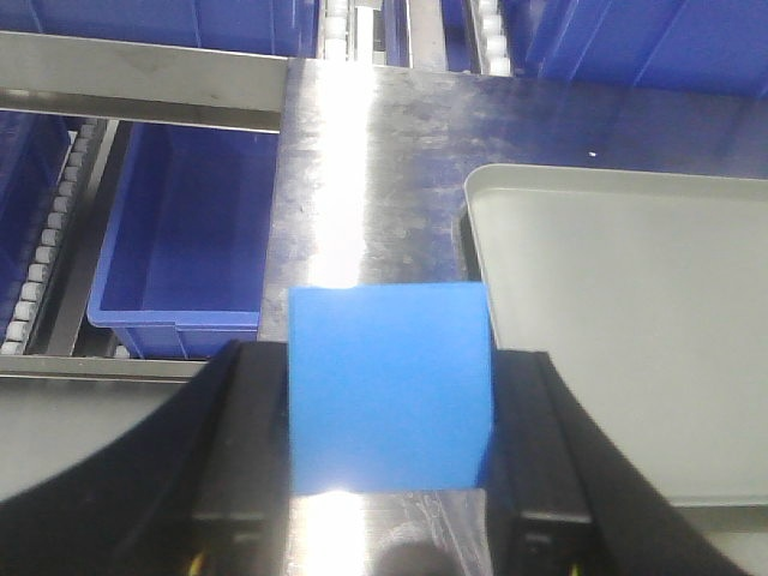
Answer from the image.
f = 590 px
toward the blue block @ column 390, row 401, the camera-relative depth direction for the large blue bin @ column 259, row 27: closer
Left/right direction to push the blue block @ column 390, row 401 to the large blue bin @ column 259, row 27: left.
Considering only the image's vertical axis, the way the blue block @ column 390, row 401 lies from the large blue bin @ column 259, row 27 is down.
